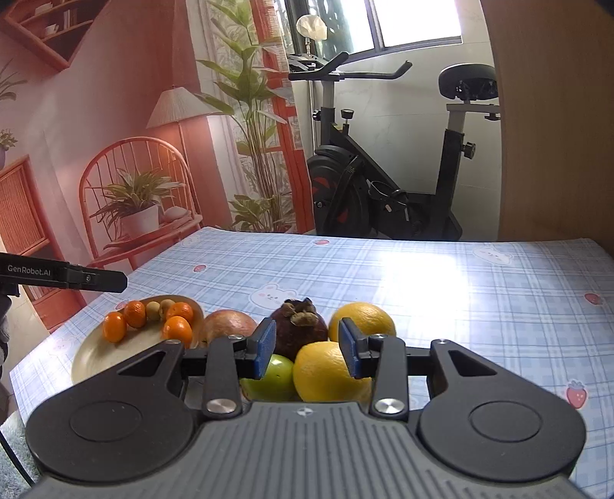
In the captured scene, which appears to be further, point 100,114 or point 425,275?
point 100,114

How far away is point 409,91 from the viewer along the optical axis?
1062mm

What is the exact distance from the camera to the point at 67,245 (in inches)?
27.79

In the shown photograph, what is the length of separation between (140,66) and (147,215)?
0.527 meters

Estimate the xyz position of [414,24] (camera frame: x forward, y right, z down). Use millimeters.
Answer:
(983, 539, -1118)

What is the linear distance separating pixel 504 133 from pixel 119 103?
3.428 ft

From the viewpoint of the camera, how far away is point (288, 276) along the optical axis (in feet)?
1.378

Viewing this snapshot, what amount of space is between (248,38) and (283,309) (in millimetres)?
1116

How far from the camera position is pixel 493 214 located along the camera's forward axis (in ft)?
3.283

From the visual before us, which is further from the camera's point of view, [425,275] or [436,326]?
[425,275]

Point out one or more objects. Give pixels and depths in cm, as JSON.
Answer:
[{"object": "potted plant", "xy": [138, 207], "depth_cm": 84.3}, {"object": "mangosteen", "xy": [299, 330], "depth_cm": 23.8}, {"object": "green fruit", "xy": [274, 374], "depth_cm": 20.9}, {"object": "lemon", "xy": [330, 374], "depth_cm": 18.7}, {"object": "plate", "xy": [88, 357], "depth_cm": 27.8}]

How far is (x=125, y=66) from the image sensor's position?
2.154 feet

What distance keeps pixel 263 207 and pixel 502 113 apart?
92.6 centimetres

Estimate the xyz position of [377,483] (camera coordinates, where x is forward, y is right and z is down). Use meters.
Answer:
(0.035, 0.012, 0.038)

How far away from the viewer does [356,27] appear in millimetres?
1212

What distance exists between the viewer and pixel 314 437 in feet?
0.157

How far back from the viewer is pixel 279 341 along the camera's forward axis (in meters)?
0.239

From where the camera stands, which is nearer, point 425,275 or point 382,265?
point 425,275
